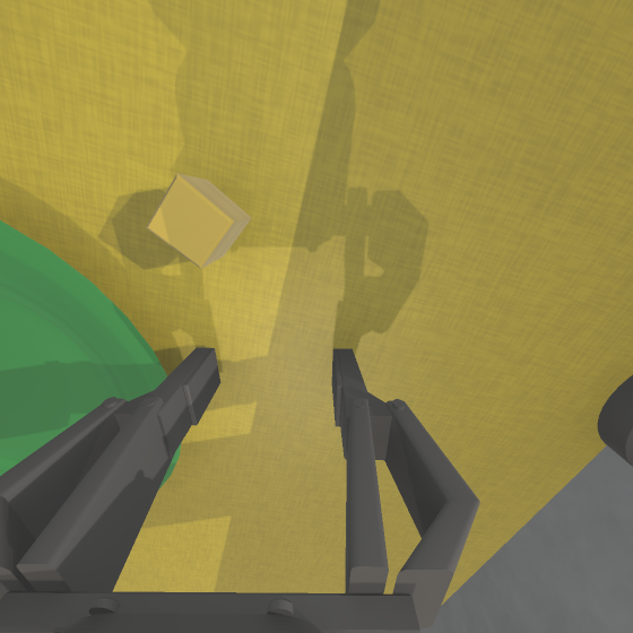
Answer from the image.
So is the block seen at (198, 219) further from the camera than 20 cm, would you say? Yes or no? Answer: no
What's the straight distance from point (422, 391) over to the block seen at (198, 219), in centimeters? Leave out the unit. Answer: 15.3
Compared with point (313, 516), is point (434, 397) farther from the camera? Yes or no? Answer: no
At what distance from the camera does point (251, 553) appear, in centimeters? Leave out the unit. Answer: 23.7
